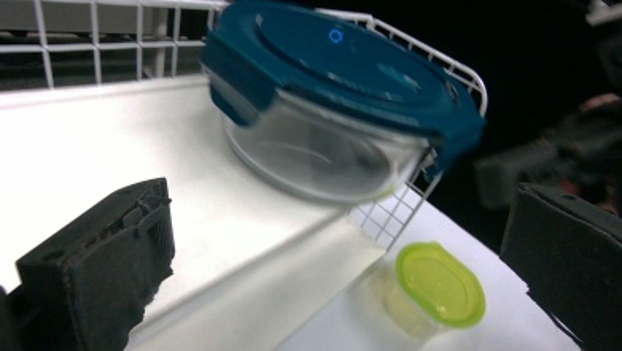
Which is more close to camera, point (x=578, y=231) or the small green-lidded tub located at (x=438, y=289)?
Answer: Point (x=578, y=231).
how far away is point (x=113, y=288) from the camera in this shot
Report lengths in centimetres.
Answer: 6.5 centimetres.
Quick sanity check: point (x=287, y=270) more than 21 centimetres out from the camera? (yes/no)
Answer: Yes.
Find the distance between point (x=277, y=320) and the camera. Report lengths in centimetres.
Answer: 33.0 centimetres.
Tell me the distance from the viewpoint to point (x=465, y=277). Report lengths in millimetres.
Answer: 389 millimetres.
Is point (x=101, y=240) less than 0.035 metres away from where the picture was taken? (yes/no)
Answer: No.
